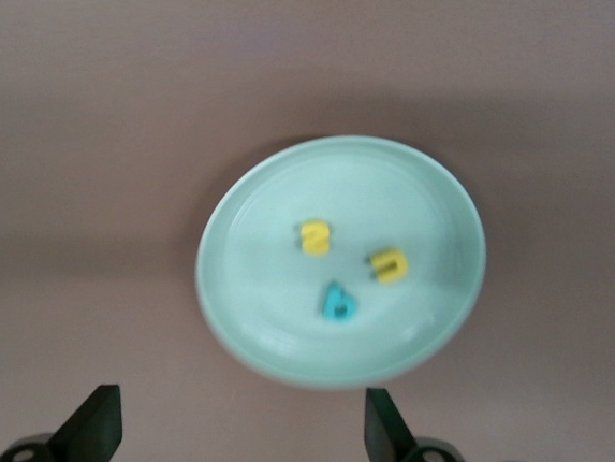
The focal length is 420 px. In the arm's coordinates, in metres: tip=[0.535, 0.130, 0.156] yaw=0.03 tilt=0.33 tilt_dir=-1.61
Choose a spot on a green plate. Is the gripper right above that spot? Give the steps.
Green plate: pixel (250, 265)
Where the gripper would land: (260, 241)
Gap right in the picture: about -0.008 m
Gap up in the picture: about -0.020 m
Picture right, in the arm's axes = (cos(yaw), sin(yaw)) = (cos(0.03), sin(0.03)) = (1.000, 0.030)
Picture up, in the arm's axes = (-sin(yaw), cos(yaw)) = (-0.030, 1.000)
Move = gap right * picture right + gap up * picture up = -0.008 * (1.000, 0.030) + (-0.020) * (-0.030, 1.000) = (-0.007, -0.020) m
Target = tip + move = (0.535, 0.130) + (-0.007, -0.020) = (0.528, 0.110) m
Distance to move = sqrt((-0.007)^2 + (-0.020)^2) = 0.021 m
Lined up (within 0.02 m)? 0.021 >= 0.02, so no
